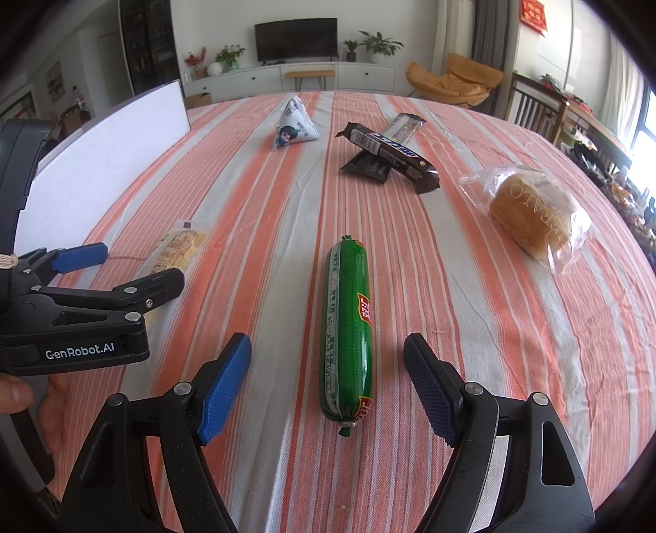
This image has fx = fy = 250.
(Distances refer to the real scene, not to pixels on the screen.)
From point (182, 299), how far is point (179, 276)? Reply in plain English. As the crow flies, point (182, 299) to point (179, 276) is 1.5 centimetres.
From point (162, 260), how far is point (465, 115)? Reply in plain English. As the crow flies, point (162, 260) to point (465, 115) is 58.9 centimetres.
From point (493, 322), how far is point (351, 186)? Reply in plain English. As the crow flies, point (493, 322) to point (351, 186) is 15.3 centimetres.
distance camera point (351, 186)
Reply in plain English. The depth at point (351, 186) is 20.7 centimetres.
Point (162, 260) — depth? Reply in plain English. Looking through the camera, point (162, 260) is about 13.7 centimetres away.
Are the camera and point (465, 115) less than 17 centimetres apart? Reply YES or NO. NO.
